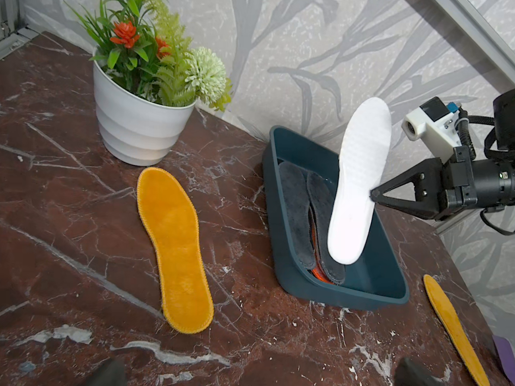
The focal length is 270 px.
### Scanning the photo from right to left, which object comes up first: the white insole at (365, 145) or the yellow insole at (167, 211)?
The white insole.

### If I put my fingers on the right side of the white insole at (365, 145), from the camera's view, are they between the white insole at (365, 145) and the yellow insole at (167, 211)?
No.

